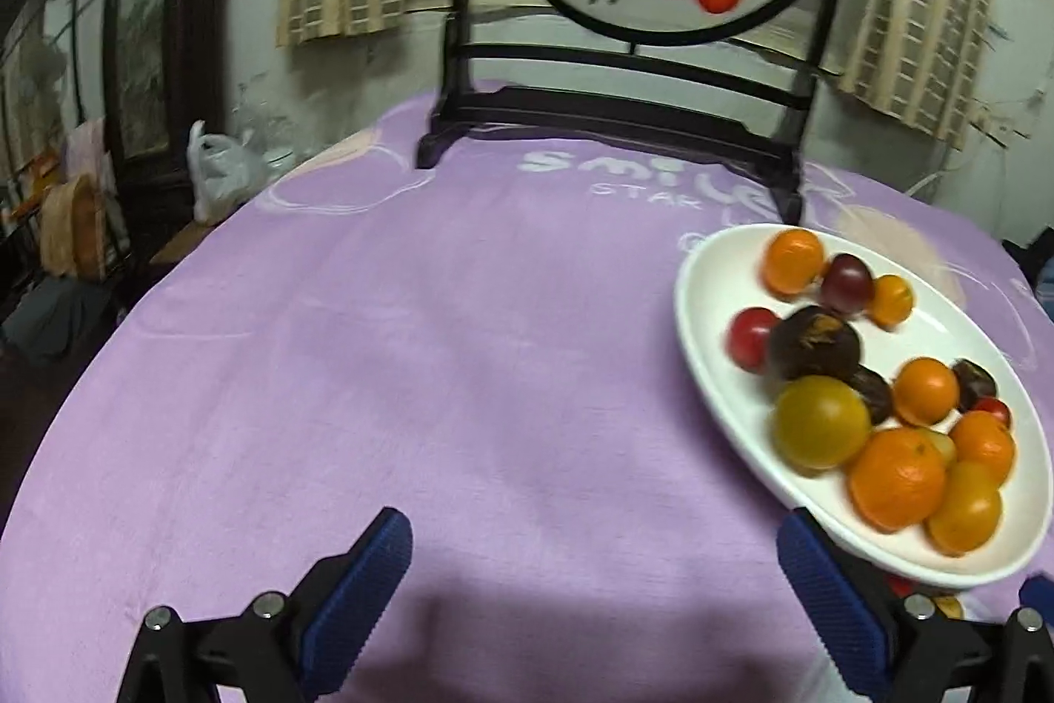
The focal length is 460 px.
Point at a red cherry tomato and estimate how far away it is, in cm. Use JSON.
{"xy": [750, 326], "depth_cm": 20.8}
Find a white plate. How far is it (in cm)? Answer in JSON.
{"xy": [718, 276], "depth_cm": 24.3}
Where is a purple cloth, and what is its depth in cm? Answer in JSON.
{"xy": [574, 687], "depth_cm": 11.8}
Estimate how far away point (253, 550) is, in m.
0.124
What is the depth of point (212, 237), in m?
0.236
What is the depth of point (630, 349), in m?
0.222
